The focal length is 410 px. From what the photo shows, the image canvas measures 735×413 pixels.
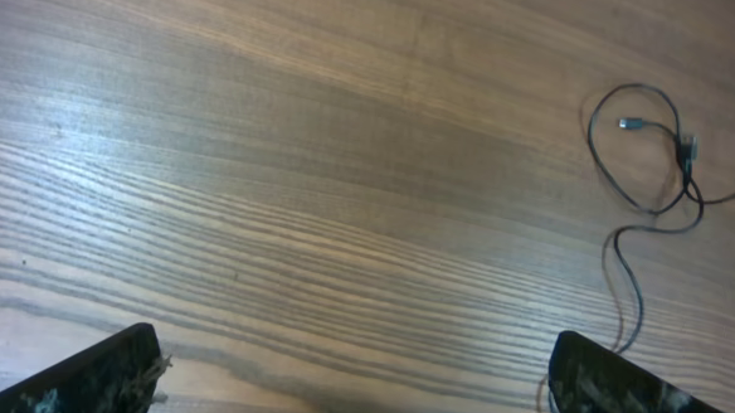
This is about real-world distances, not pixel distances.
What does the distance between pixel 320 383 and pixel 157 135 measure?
233 millimetres

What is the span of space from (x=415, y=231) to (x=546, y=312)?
0.15 m

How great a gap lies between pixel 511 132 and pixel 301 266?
0.792ft

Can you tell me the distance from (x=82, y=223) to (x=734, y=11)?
76.1cm

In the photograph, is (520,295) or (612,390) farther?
(520,295)

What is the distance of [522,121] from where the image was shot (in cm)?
41.0

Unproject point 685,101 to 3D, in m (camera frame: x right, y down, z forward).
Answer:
(0.372, -0.123, 0.477)

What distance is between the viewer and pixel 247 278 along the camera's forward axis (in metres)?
0.32

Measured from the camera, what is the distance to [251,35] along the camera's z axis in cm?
34.6

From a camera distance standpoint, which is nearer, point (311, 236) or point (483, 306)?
point (311, 236)

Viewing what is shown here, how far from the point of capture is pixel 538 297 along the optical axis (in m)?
0.39

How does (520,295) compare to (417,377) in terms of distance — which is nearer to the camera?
(417,377)

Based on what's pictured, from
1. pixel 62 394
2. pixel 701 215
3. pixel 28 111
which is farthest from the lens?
pixel 701 215

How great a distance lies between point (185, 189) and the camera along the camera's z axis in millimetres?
314

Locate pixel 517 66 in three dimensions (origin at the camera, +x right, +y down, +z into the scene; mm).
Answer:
(154, -144, 419)

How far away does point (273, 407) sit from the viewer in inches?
12.20

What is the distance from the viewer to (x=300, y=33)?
359 millimetres

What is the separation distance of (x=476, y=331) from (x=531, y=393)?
0.08 meters

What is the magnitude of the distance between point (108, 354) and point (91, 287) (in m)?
0.26

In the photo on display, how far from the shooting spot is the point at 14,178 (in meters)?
0.28

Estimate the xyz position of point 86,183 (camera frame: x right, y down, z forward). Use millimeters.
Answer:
(-208, -17, 296)

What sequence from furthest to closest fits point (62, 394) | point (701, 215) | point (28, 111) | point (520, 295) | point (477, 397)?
point (701, 215) → point (520, 295) → point (477, 397) → point (28, 111) → point (62, 394)

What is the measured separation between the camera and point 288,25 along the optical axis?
357 mm
